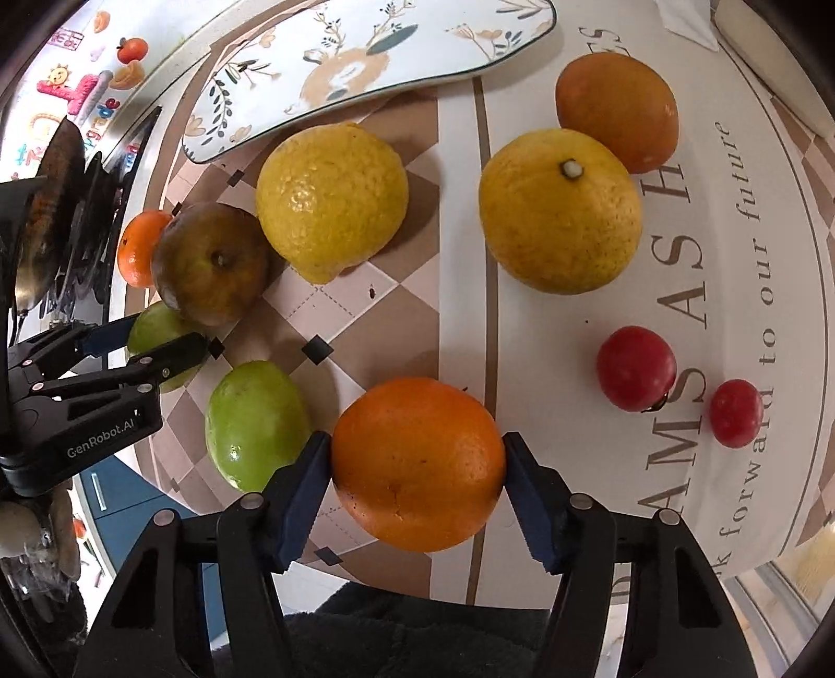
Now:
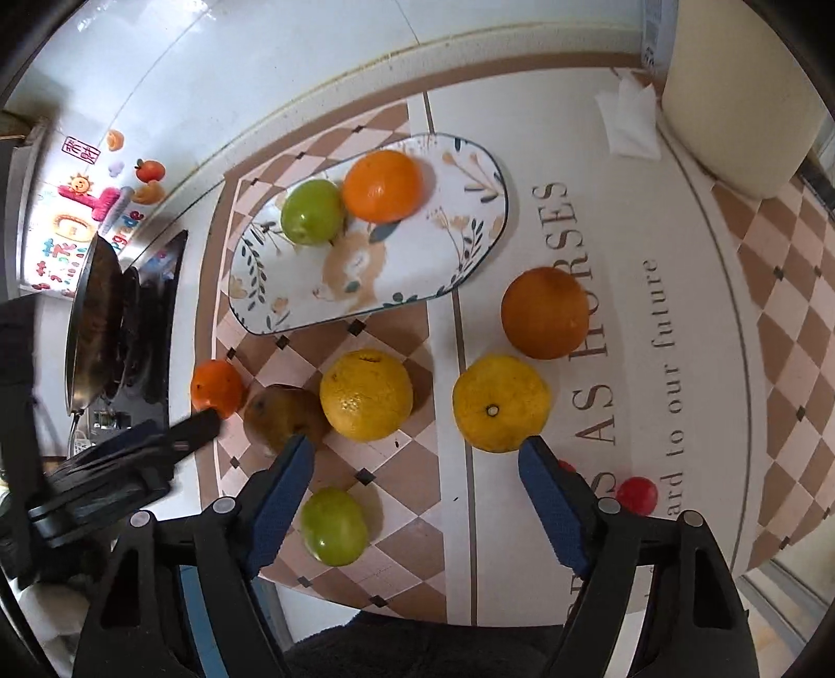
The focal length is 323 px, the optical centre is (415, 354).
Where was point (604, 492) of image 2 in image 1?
[688, 400]
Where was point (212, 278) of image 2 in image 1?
[174, 140]
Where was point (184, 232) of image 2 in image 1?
[157, 109]
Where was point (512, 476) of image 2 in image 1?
[560, 356]
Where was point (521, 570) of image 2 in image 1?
hidden
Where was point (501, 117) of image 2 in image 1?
out of view
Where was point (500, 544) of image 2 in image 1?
hidden
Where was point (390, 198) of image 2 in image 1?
out of view
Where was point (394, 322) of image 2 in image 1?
[388, 129]
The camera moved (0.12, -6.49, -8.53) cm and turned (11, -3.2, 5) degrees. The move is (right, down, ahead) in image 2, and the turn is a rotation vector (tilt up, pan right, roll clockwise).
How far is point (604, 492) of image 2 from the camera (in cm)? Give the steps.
In image 1: (688, 400)
Lens distortion: too large to triangulate
Estimated depth ≈ 17.5 cm
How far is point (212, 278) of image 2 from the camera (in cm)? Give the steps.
In image 1: (174, 140)
Lens distortion: too large to triangulate
Estimated depth ≈ 35.2 cm
